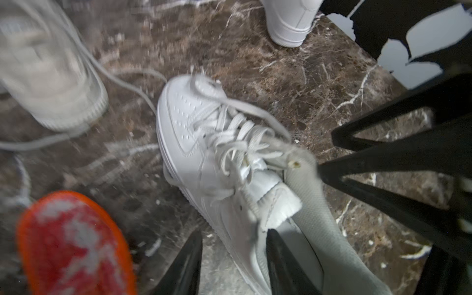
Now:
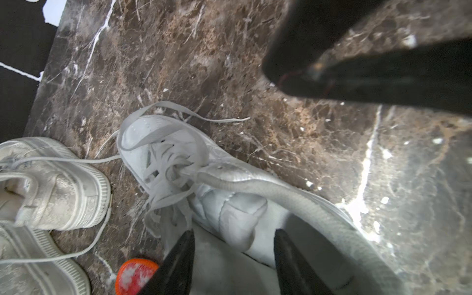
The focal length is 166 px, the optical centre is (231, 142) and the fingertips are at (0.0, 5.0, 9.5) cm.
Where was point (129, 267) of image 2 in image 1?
[67, 199]
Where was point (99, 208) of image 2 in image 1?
[82, 117]
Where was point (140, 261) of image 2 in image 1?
[88, 201]
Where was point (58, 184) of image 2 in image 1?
[70, 61]
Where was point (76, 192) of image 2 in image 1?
[81, 83]
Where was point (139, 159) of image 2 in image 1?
[192, 109]
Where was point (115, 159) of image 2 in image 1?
[131, 91]
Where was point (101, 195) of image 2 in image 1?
[95, 107]
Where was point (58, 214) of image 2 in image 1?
[48, 84]
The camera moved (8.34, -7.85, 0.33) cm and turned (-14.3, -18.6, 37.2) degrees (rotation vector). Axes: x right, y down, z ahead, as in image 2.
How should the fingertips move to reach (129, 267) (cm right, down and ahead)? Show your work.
Same point in image 1: (67, 199)
Lens distortion: small, but non-square pixels can throw off triangulation
Depth ≈ 22.7 cm
Right of the camera ≈ -14.0 cm
Down from the camera ≈ 16.0 cm
Offset = (right, down, depth) - fingertips = (-14.0, 16.0, 22.7) - (0.0, 5.0, 9.5) = (-14.0, 11.0, 13.2) cm
Between the fingers? no
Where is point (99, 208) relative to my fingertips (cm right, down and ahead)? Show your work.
Same point in image 1: (82, 117)
Lens distortion: small, but non-square pixels can throw off triangulation
Depth ≈ 24.1 cm
Right of the camera ≈ -19.3 cm
Down from the camera ≈ 8.9 cm
Offset = (right, down, depth) - fingertips = (-19.3, 8.9, 24.1) - (0.0, 5.0, 9.5) = (-19.3, 3.9, 14.6) cm
Between the fingers? no
